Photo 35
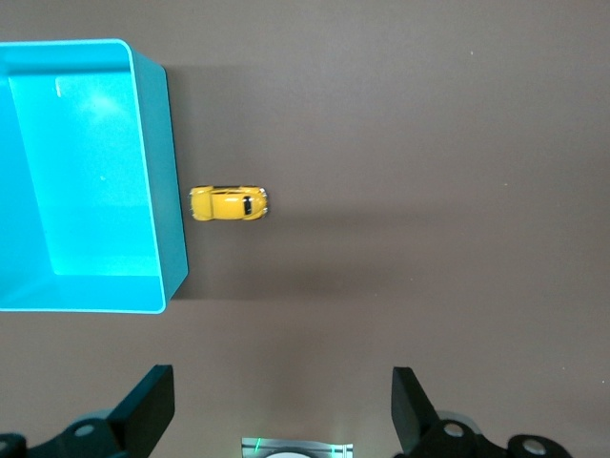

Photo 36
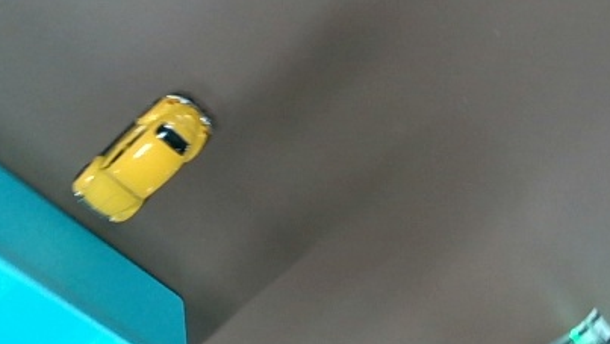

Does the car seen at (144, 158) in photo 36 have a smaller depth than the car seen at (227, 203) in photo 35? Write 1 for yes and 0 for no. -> 1
